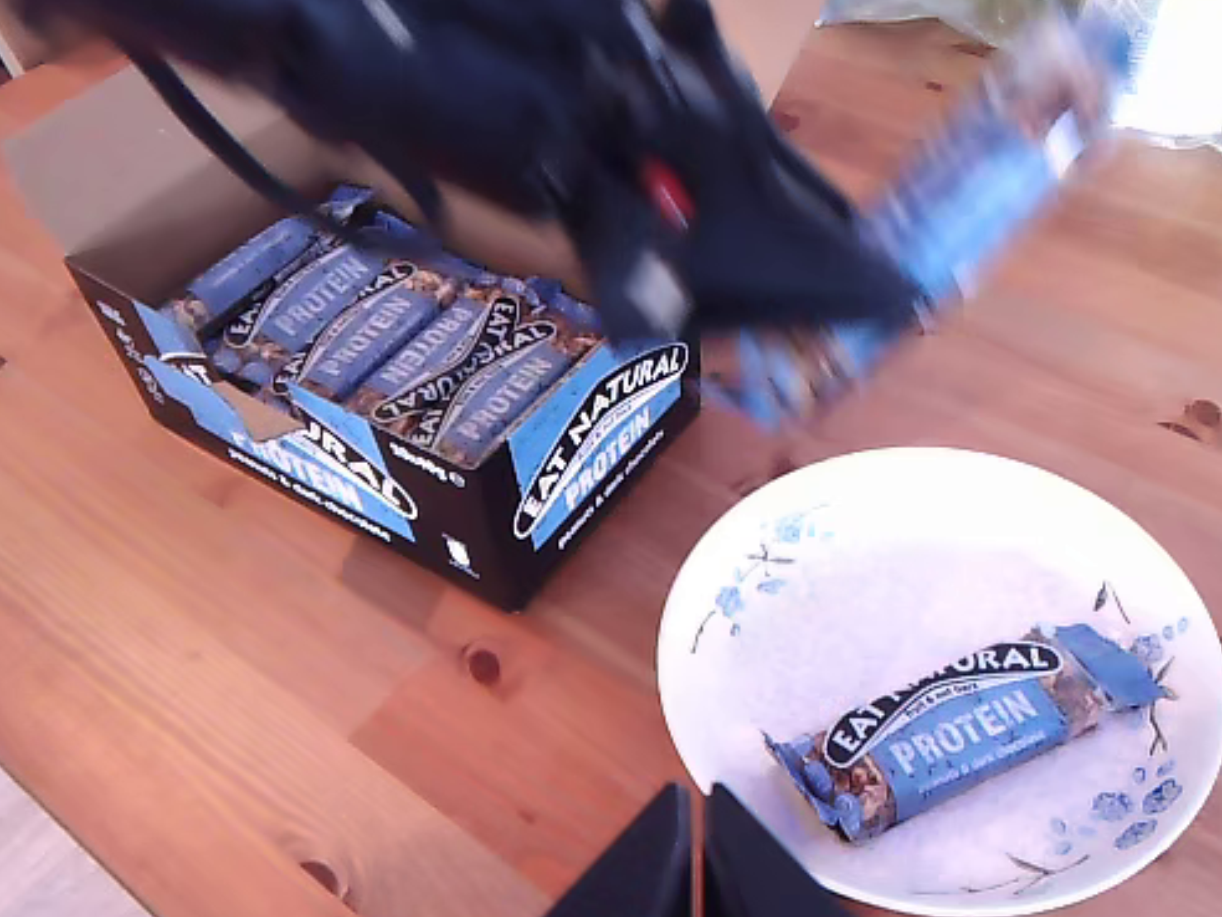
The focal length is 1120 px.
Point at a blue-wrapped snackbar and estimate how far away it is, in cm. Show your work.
Location: (1017, 699)
Edge pixels: (805, 794), (1132, 656)
Size in pixels = √((1132 − 805)² + (794 − 656)²) = 355 px
Real size ≈ 13.1 cm
Distance from the camera = focal length × real size ÷ size in pixels = 1120 × 13.1 ÷ 355 = 41.3 cm
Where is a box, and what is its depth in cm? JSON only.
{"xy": [132, 197], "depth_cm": 50.8}
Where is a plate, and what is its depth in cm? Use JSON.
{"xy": [868, 570], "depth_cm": 44.9}
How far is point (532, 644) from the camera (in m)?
0.45
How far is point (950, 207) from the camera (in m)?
0.27
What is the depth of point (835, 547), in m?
0.45
